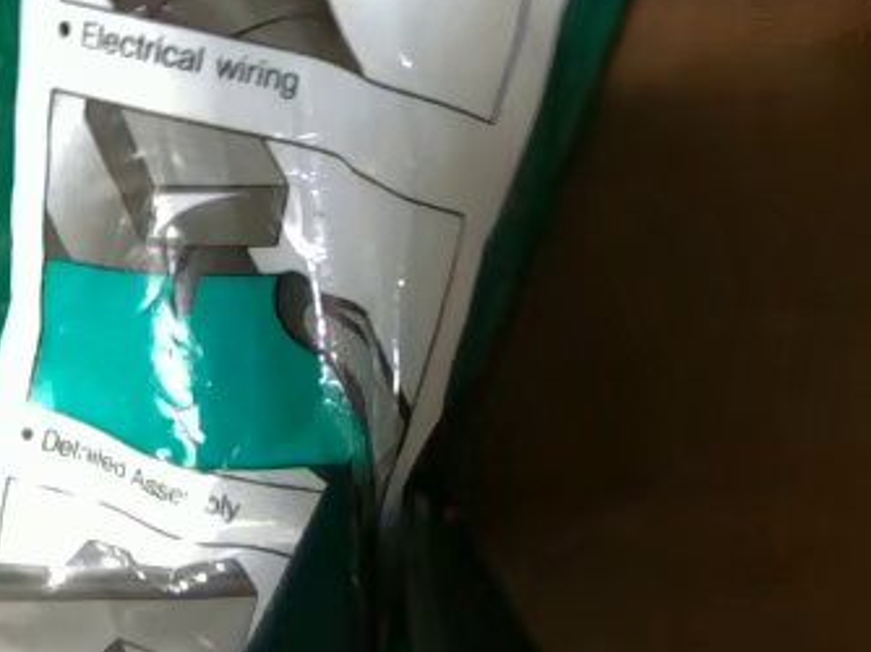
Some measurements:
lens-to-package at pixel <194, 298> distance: 9.1 centimetres
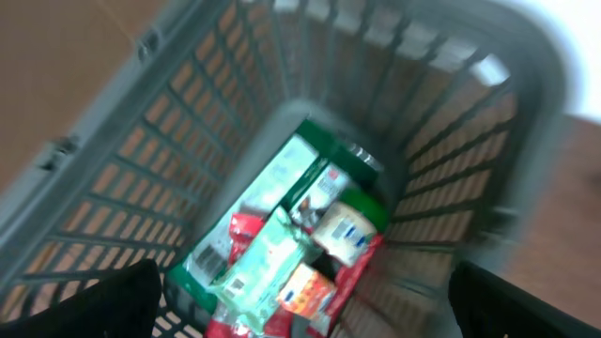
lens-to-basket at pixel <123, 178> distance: 26.7 centimetres
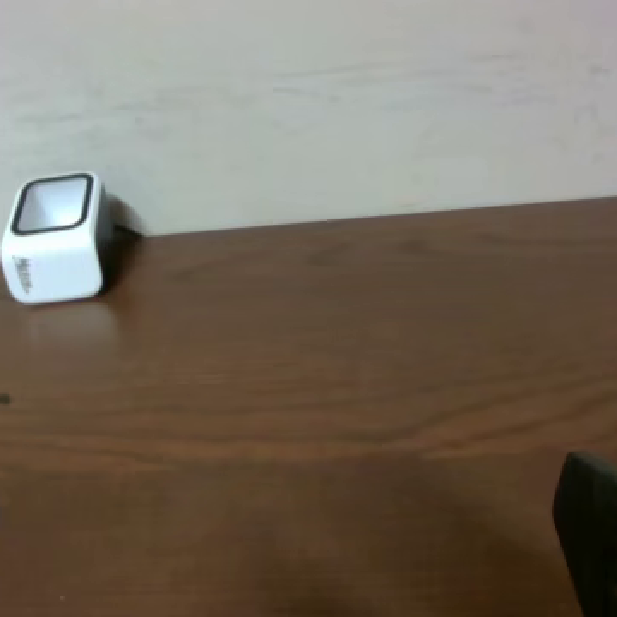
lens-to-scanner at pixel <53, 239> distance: 49.1 centimetres
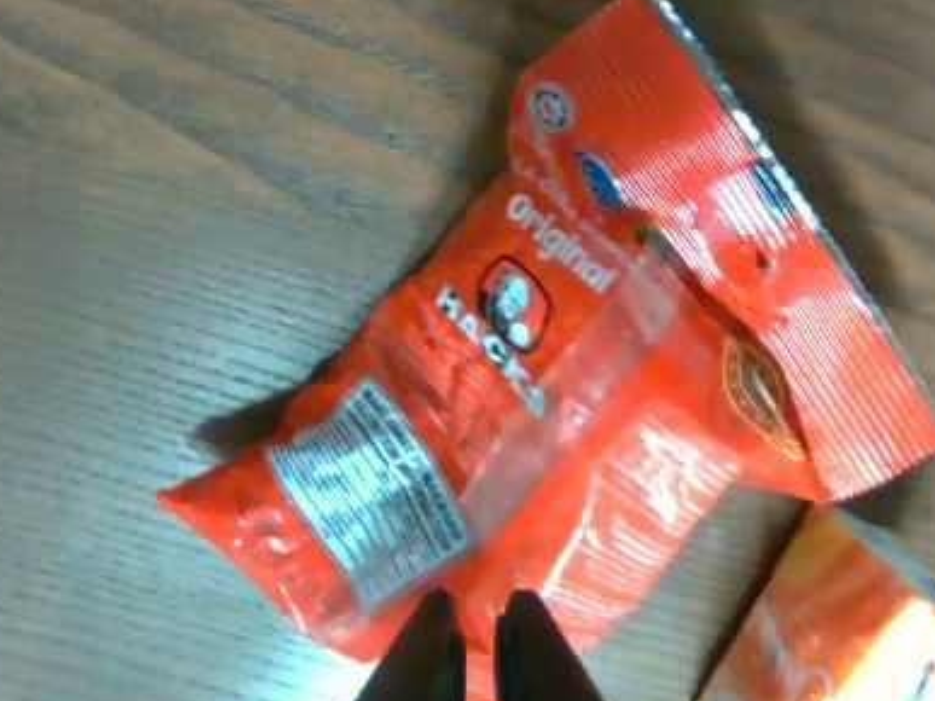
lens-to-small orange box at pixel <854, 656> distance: 16.7 centimetres
